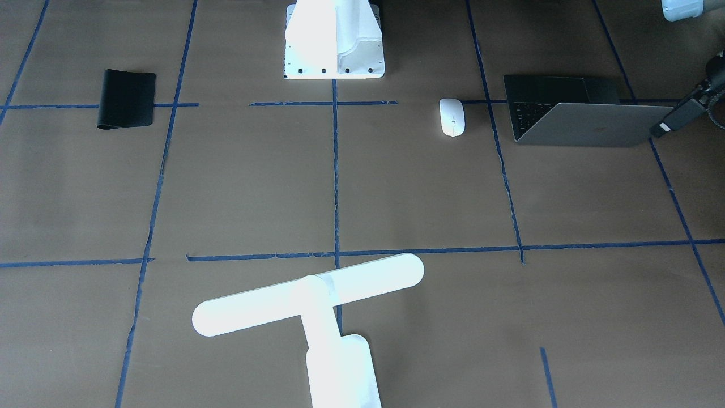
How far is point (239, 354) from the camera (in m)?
0.748
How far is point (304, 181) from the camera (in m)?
0.902
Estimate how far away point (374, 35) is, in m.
1.064
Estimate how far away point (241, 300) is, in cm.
45.3
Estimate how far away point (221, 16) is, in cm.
110.5
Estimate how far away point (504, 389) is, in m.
0.742
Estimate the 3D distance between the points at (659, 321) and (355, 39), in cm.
96.5
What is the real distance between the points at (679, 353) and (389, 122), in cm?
78.6
